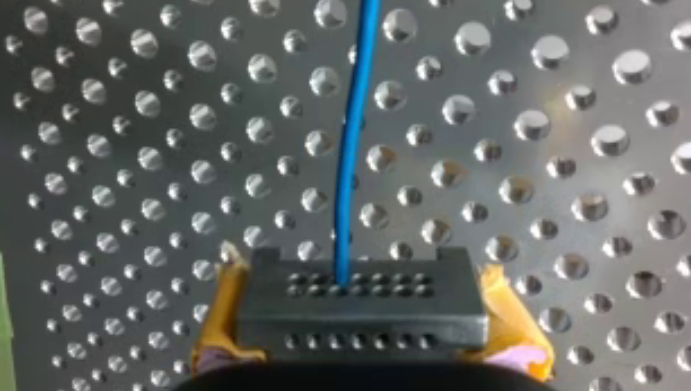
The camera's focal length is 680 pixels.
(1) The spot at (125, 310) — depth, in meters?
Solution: I'd estimate 0.270 meters.
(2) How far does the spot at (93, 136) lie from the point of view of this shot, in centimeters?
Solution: Estimated at 23.7 centimeters.
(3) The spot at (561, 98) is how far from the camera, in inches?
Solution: I'd estimate 7.0 inches.
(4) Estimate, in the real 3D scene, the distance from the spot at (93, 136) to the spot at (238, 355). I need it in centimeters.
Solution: 15.3 centimeters or so.
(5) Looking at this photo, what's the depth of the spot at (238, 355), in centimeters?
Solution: Roughly 11.0 centimeters.
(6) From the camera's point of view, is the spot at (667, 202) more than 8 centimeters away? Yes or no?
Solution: yes
